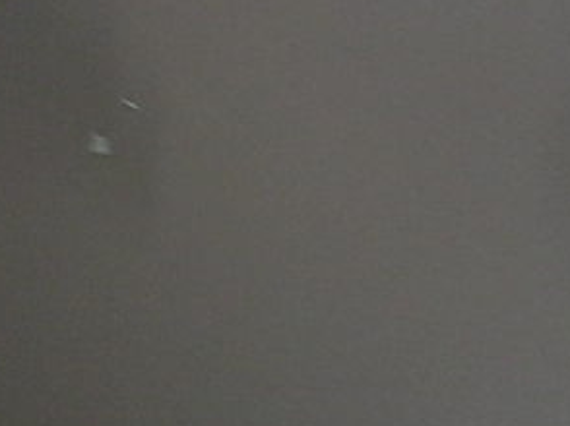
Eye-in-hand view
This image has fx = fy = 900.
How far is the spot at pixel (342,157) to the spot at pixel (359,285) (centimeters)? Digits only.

3.9

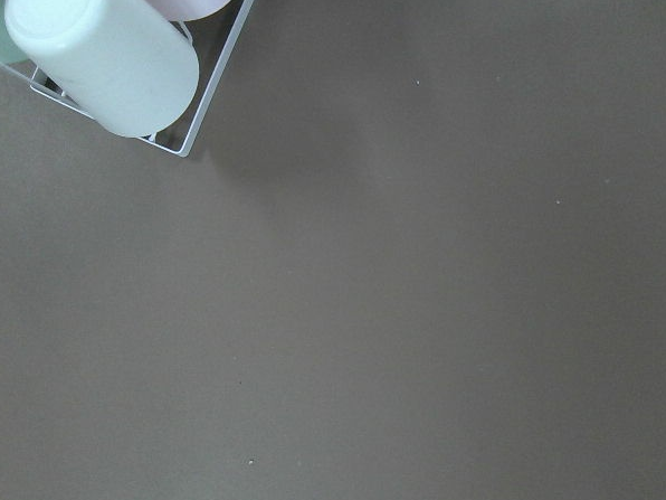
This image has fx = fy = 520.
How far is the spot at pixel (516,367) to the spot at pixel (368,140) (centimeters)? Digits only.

20.5

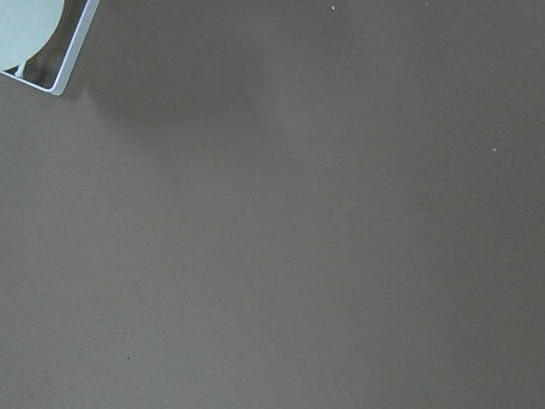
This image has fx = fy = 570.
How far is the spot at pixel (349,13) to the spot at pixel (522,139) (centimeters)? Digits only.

13.7

